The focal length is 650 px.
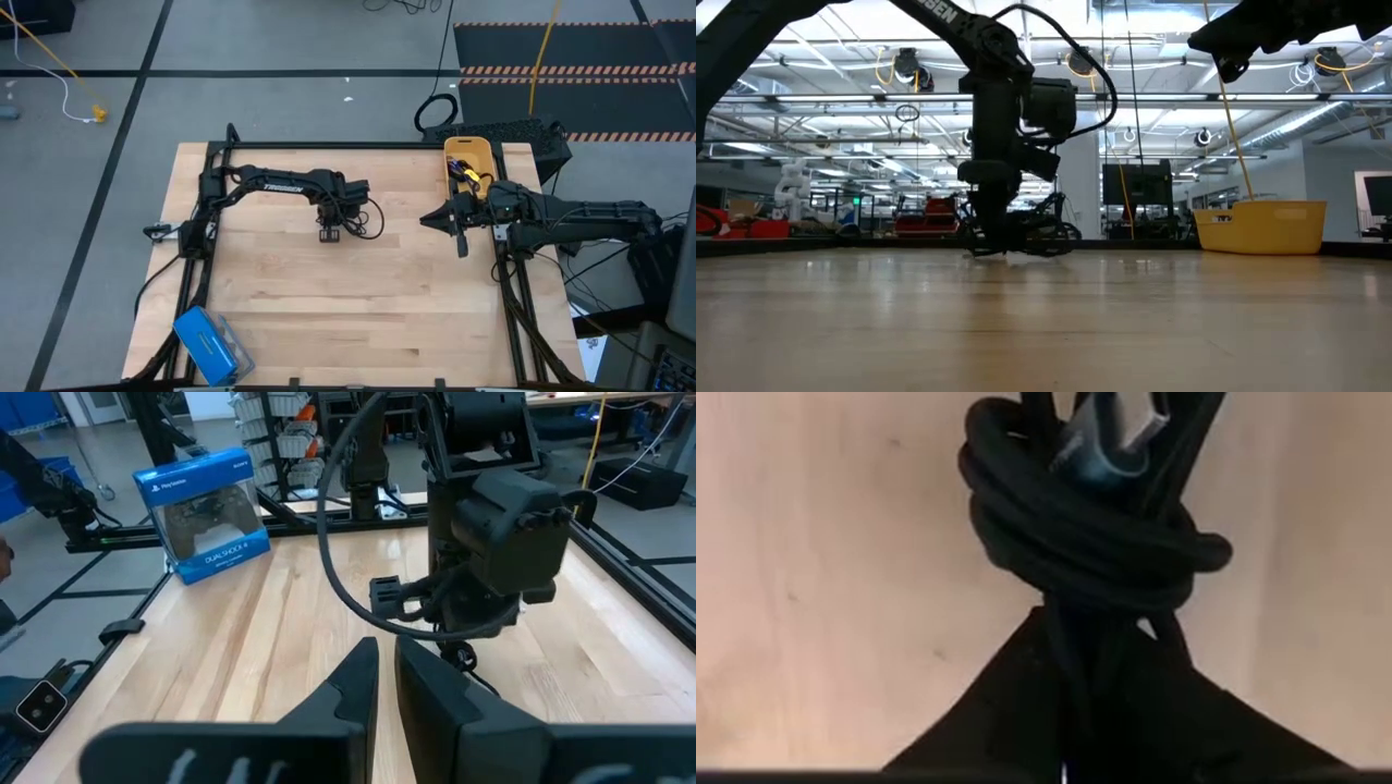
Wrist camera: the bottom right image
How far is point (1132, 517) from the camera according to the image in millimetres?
83

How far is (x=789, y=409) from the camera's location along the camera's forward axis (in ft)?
0.35

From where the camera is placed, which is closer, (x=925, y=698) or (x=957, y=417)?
(x=957, y=417)

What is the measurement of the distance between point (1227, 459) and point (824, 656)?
84mm

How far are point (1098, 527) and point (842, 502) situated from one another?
2.15 inches

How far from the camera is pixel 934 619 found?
4.86 inches

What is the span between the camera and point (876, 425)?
0.356 feet

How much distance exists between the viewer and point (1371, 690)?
0.418 ft

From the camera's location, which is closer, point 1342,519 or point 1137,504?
point 1137,504

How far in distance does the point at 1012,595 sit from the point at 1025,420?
3.9cm

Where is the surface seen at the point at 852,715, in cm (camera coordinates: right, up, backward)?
(-3.9, -2.6, -13.3)

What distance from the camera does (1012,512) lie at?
0.08 metres

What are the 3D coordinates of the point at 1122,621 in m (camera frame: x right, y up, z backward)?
(0.011, -0.004, -0.091)

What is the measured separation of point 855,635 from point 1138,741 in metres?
0.07

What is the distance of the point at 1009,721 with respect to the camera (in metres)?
0.07

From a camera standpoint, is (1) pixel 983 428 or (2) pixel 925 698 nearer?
(1) pixel 983 428

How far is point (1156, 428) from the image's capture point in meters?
0.08

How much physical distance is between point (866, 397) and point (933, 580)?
0.04 metres

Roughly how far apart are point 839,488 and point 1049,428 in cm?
4.4

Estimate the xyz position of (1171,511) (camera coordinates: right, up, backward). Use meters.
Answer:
(0.017, 0.011, -0.089)

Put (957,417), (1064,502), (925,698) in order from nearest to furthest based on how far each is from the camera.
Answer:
1. (1064,502)
2. (957,417)
3. (925,698)

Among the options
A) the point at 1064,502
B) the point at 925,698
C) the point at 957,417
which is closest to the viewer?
the point at 1064,502

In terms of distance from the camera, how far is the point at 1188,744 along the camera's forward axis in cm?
6.5
